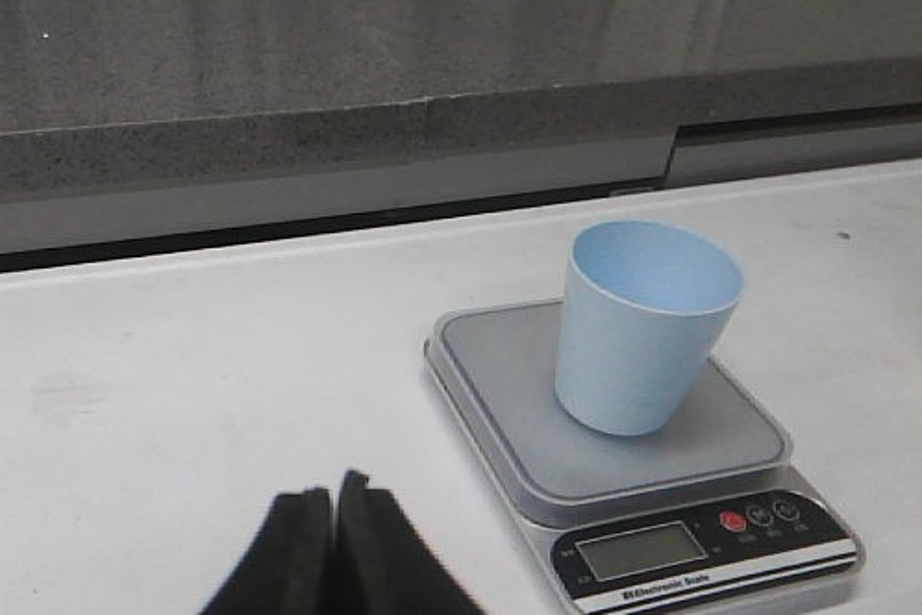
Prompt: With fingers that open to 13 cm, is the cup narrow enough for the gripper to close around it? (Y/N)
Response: Y

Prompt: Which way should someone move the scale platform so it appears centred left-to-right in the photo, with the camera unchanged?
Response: left

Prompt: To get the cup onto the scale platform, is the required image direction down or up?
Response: down

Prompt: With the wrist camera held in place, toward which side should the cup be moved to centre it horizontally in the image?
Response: left

